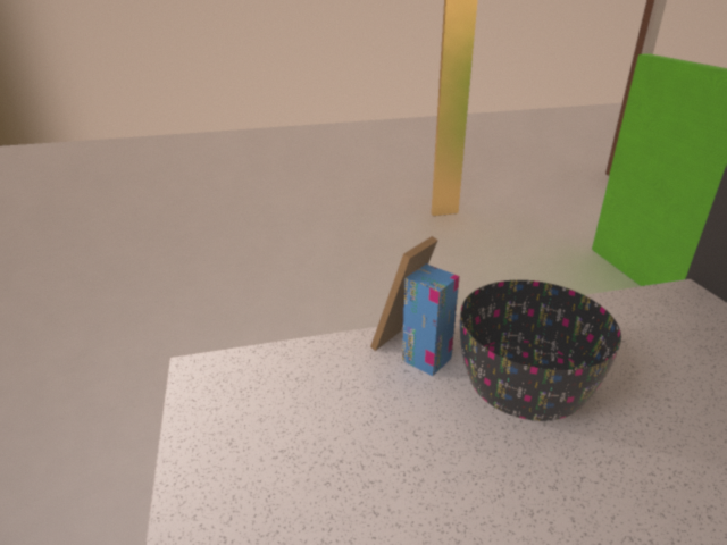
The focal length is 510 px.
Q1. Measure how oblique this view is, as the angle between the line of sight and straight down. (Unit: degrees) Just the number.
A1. 60

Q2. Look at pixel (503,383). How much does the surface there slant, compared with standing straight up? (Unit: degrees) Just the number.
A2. 9

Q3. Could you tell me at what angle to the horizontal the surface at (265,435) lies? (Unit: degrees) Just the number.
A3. 0

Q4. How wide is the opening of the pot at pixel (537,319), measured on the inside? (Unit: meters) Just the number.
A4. 0.254

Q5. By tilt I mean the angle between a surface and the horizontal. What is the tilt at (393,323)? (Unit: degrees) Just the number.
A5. 73

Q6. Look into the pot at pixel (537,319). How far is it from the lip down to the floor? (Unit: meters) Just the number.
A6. 0.126

